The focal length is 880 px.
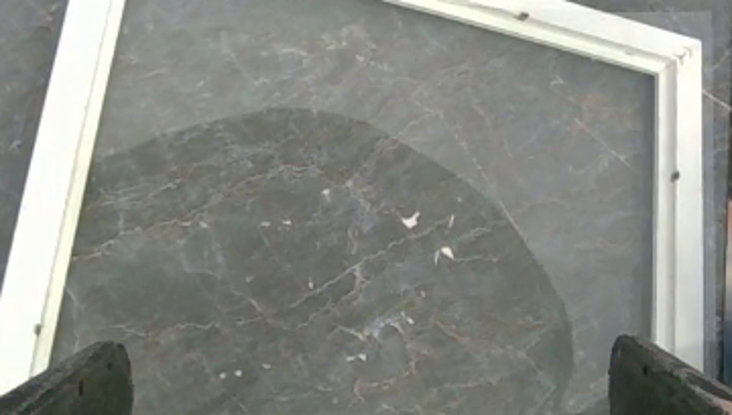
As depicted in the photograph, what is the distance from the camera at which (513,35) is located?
0.502 m

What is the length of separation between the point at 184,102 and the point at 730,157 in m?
0.323

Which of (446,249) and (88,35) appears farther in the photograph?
(446,249)

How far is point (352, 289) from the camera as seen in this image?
1.419 feet

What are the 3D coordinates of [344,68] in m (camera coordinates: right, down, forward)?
(-0.011, -0.073, 0.467)

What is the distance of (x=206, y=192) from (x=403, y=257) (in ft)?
0.339

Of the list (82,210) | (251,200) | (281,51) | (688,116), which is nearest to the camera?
(82,210)

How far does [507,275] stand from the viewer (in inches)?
18.11

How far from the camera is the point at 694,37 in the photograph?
51.3cm

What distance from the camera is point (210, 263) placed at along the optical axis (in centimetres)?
41.6

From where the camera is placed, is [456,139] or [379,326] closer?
[379,326]

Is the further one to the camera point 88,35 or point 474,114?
point 474,114

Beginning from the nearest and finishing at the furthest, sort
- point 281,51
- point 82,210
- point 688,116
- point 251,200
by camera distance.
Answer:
point 82,210, point 251,200, point 281,51, point 688,116

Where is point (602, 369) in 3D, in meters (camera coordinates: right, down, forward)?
(0.126, 0.086, 0.461)

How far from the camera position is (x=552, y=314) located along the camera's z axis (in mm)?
462

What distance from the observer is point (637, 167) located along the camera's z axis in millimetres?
505

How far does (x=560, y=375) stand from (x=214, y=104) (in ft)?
0.735

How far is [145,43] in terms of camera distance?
0.437m

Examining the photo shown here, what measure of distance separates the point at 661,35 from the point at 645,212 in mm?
105

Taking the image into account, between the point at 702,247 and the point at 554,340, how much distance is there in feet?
0.380

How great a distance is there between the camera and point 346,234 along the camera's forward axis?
1.444 feet

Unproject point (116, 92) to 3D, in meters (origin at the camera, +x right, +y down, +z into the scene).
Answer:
(-0.119, -0.055, 0.426)

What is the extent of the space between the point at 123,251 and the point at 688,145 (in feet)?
1.016
